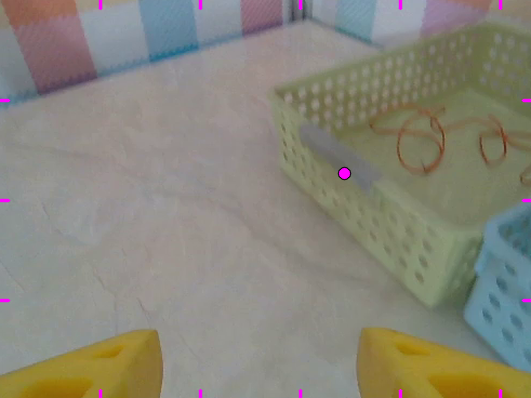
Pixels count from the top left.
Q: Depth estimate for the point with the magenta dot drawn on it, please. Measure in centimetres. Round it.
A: 29 centimetres
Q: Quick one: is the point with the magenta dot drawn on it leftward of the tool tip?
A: no
